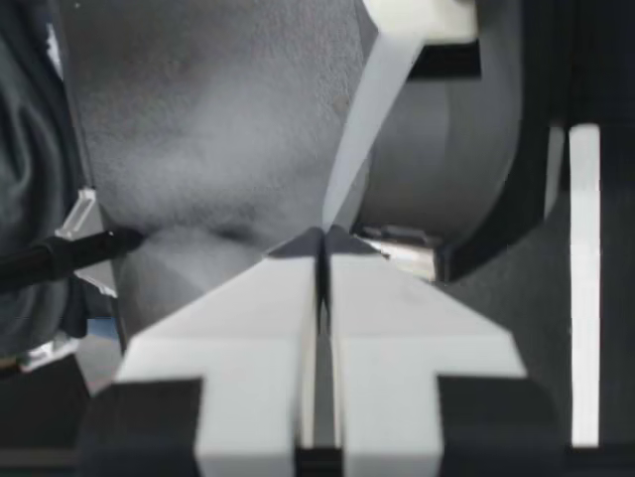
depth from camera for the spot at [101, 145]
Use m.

Close to 0.389 metres.

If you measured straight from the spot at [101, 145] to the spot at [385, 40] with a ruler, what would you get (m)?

It's about 0.260 metres.

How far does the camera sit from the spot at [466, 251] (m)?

About 0.173 metres.

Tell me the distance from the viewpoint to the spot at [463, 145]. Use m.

Roughly 0.179 metres.

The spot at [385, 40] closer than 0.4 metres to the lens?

Yes.

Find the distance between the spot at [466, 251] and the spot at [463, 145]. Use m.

My estimate is 0.031 metres.

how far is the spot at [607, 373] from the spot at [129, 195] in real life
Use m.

That's roughly 0.282 metres.

